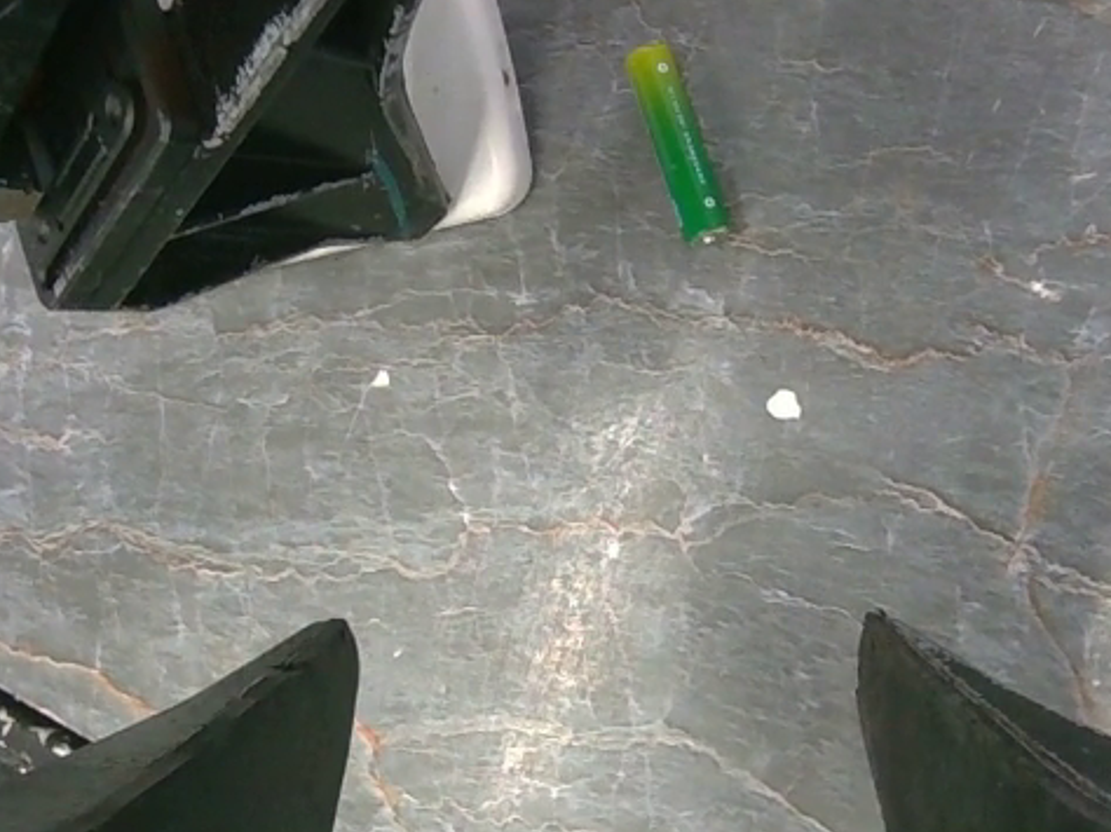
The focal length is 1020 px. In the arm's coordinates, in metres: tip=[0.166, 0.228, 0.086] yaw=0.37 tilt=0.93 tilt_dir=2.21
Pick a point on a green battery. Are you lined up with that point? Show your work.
Green battery: at (650, 64)
Spot straight below the gripper: (726, 603)
Error right in the picture ≈ -0.013 m
Error up in the picture ≈ 0.114 m
Picture right, in the arm's axes = (cos(yaw), sin(yaw)) = (cos(0.37), sin(0.37)) = (0.932, 0.362)
Picture up, in the arm's axes = (-sin(yaw), cos(yaw)) = (-0.362, 0.932)
Move = error right × picture right + error up × picture up = -0.013 × (0.932, 0.362) + 0.114 × (-0.362, 0.932) = (-0.053, 0.102) m
Target = tip + move = (0.166, 0.228) + (-0.053, 0.102) = (0.113, 0.330) m
Length of the move = √((-0.053)² + 0.102²) = 0.115 m
Lined up (within 0.02 m)? 0.115 ≥ 0.02, so no
